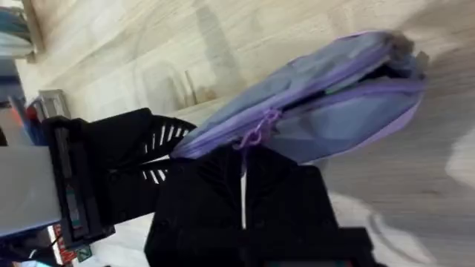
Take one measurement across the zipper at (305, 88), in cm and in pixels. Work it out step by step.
True size ≈ 17.5 cm
Endpoints: (177, 156), (389, 45)
Size in the image = sqrt((389 - 177)^2 + (156 - 45)^2) = 239 px
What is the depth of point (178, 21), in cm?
34.0
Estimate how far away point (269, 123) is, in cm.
19.1
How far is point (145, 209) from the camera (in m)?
0.217
